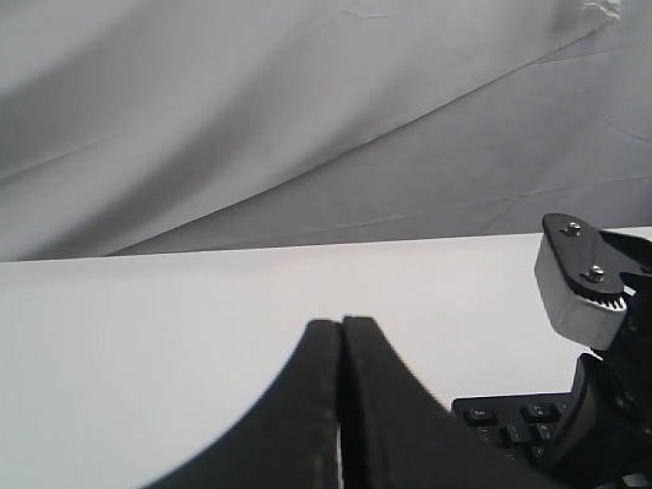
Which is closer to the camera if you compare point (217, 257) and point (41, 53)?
point (217, 257)
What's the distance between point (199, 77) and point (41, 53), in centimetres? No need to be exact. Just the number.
17
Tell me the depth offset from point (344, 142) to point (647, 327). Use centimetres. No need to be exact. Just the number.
-54
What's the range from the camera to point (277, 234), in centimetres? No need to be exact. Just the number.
78
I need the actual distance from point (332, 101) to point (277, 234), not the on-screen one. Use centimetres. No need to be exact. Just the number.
19
